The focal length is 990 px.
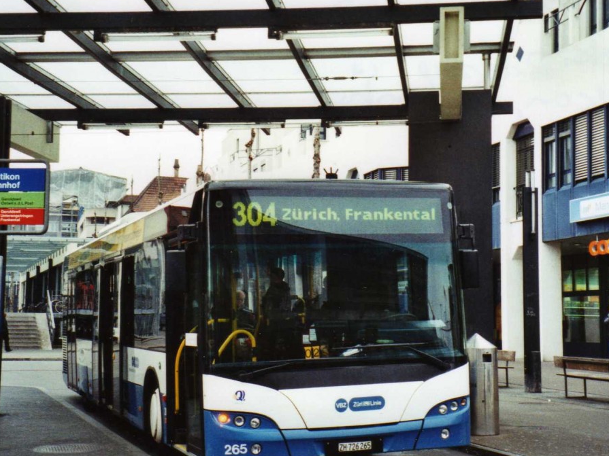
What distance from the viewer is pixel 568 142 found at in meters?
28.9

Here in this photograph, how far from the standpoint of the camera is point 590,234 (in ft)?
90.1

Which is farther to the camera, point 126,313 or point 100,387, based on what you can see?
point 100,387

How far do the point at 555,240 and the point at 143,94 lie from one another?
18.5 meters

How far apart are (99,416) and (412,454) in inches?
241

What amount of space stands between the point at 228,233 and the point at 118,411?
17.3 ft

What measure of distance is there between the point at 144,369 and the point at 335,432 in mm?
3555

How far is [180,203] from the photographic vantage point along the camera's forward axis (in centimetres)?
998

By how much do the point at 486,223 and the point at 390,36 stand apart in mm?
2807

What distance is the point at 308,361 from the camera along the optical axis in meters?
8.03

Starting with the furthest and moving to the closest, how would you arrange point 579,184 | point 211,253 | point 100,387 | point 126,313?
point 579,184, point 100,387, point 126,313, point 211,253

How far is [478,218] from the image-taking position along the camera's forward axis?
1295 cm

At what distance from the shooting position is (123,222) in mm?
12797

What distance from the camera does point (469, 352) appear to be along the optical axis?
11.6 meters

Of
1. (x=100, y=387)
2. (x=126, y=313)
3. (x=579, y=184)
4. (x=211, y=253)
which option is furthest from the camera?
(x=579, y=184)

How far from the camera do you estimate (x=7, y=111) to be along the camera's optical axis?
531 inches

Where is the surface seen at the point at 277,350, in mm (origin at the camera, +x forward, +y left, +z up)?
(8019, 215, -991)

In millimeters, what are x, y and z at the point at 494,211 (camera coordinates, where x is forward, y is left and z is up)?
(34140, -6541, 586)

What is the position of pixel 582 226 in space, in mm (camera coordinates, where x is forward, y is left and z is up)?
(27852, -7807, 38)

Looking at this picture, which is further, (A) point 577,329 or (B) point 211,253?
(A) point 577,329

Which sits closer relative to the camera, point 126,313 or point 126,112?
point 126,313

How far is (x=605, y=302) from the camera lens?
99.0 feet

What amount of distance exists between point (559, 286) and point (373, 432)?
2327 centimetres
